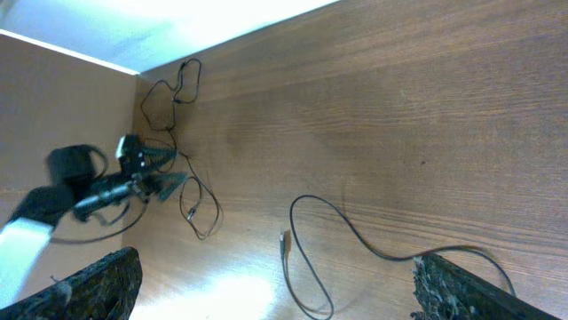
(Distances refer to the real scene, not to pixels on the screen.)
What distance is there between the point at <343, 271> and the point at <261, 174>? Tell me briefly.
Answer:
About 0.255 meters.
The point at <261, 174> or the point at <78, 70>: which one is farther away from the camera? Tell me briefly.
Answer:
Farther: the point at <78, 70>
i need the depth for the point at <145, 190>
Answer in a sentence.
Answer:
It's 0.546 meters away.
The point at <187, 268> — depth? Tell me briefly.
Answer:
0.747 meters, roughly.
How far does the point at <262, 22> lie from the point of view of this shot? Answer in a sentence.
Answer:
The point at <262, 22> sits about 0.644 meters away.
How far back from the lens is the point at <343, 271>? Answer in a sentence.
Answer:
The camera is 0.494 meters from the point at <343, 271>.
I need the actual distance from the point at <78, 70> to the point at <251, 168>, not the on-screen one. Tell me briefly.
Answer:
Roughly 0.663 meters in a straight line.
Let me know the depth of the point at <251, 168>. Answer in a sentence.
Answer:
I'd say 0.644 meters.
